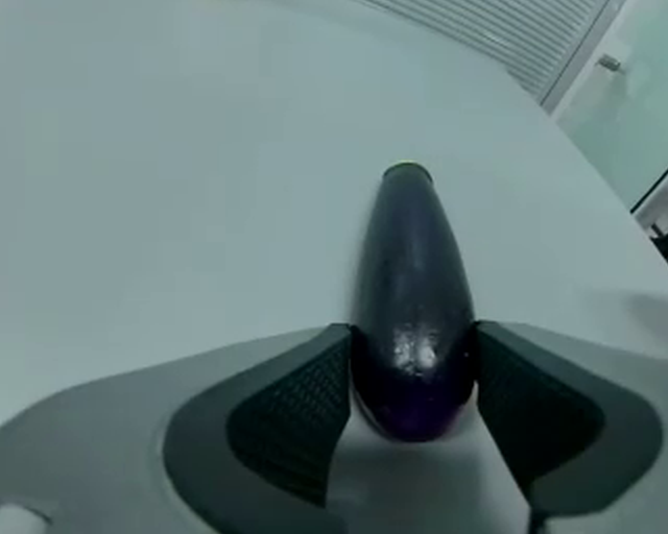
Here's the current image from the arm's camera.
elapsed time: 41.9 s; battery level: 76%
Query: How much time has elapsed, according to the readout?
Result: 41.9 s
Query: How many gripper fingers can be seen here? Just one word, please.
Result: Two
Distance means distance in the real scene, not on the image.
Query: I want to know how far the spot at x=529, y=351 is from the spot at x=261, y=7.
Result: 53.9 cm
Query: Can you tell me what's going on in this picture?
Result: A two-fingered gripper is positioned around the end of a dark purple eggplant lying on a smooth, pale table.
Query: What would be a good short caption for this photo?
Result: Eggplant between gripper fingers
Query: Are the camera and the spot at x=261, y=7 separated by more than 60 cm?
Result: No
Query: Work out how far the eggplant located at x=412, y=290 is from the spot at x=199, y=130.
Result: 17.2 cm
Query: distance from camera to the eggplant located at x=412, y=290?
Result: 10.5 cm
